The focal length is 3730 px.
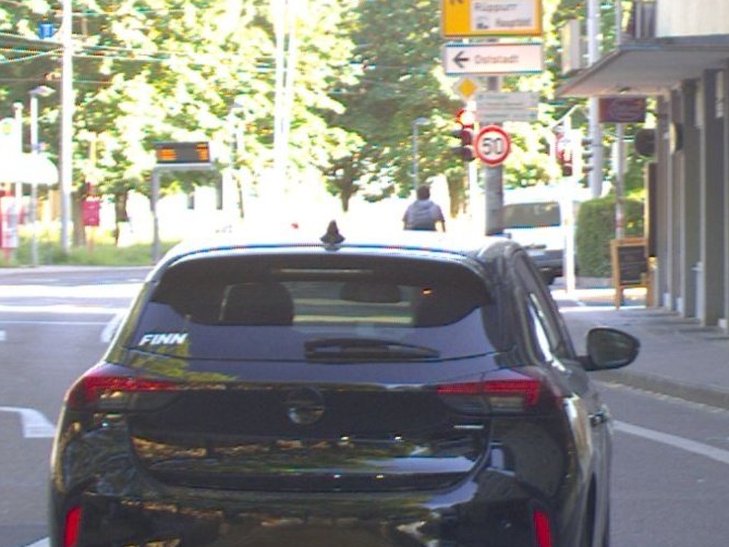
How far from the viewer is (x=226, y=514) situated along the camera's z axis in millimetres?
10992

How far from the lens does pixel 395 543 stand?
1074cm

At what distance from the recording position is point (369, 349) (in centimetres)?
1112

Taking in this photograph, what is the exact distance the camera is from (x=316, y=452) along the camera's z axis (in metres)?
10.9

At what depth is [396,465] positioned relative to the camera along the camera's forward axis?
10932mm
